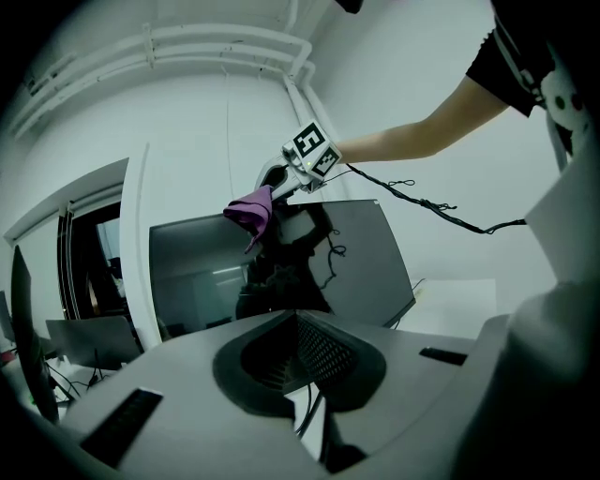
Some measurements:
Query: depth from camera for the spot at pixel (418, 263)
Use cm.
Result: Approximately 70.0 cm.
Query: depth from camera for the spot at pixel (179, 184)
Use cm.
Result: Approximately 54.4 cm.
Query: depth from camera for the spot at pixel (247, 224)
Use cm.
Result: Approximately 26.9 cm.
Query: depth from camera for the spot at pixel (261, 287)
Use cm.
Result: Approximately 24.2 cm.
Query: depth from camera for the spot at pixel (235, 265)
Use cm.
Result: Approximately 24.0 cm.
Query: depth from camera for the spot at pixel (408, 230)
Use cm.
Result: Approximately 72.8 cm.
